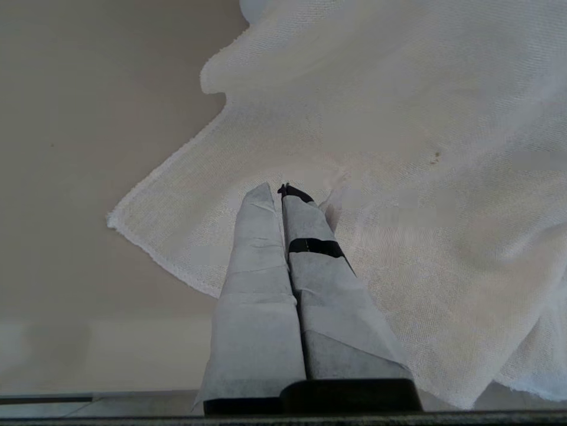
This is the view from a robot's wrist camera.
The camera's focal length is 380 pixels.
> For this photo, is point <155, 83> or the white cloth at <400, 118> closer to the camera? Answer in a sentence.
It looks like the white cloth at <400, 118> is nearer.
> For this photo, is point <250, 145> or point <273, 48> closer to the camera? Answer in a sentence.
It looks like point <273, 48> is nearer.
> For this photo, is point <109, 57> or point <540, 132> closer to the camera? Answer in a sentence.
It looks like point <540, 132> is nearer.
